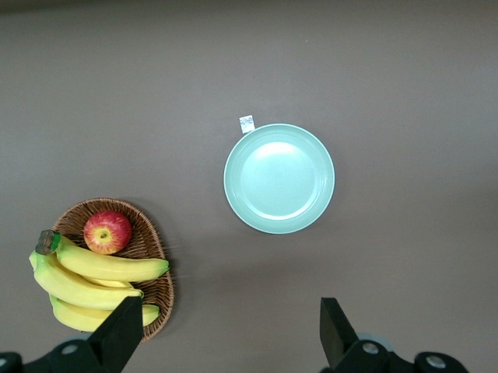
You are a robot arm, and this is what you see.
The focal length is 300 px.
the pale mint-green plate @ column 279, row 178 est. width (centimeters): 20.0
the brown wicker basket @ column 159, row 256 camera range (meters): 0.537
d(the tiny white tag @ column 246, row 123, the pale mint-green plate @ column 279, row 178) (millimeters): 118
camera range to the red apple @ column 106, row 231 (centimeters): 49.5
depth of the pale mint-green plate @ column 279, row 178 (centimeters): 55.4
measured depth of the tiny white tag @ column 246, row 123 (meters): 0.553
